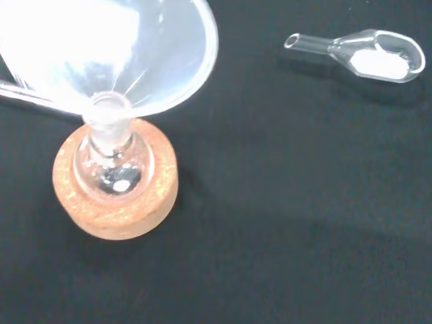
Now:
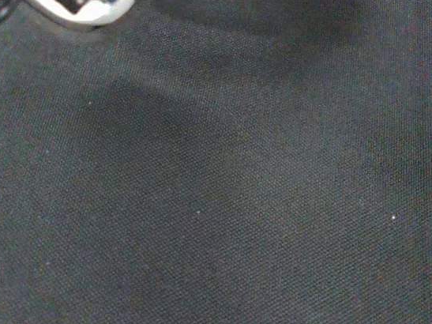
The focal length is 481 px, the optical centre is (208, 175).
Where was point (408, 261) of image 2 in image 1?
out of view
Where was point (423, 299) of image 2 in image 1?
out of view
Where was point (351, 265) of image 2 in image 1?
out of view
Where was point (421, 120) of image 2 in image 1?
out of view
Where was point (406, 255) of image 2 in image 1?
out of view
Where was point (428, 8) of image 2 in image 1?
out of view
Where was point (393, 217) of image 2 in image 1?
out of view
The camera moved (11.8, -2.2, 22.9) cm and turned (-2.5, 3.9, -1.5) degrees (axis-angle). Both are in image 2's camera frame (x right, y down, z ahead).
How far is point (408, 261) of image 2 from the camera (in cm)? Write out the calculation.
In image 1: out of view, so can't triangulate
Estimated depth ~ 12.7 cm
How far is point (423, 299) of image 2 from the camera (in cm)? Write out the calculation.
In image 1: out of view, so can't triangulate
Estimated depth ~ 12.3 cm
